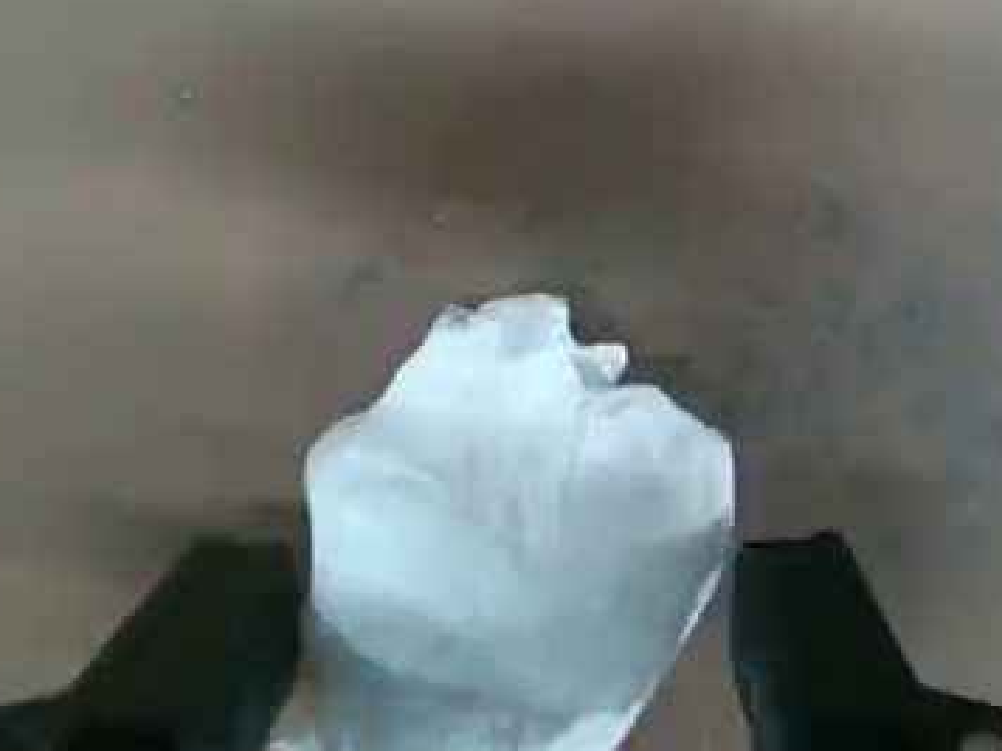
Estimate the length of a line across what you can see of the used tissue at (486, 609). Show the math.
Physical span ≈ 5.2 cm
Endpoints: (305, 468), (634, 723)
Apparent span = √((634 - 305)² + (723 - 468)²) = 416 px
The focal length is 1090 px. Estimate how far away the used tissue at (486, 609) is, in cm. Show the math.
Depth = focal length × physical span / apparent span = 1090 × 5.2 / 416 = 13.6 cm
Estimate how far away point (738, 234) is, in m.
0.155
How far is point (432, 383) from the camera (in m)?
0.139
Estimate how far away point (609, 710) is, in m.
0.133
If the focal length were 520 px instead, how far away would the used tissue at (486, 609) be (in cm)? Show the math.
Depth = focal length × physical span / apparent span = 520 × 5.2 / 416 = 6.5 cm
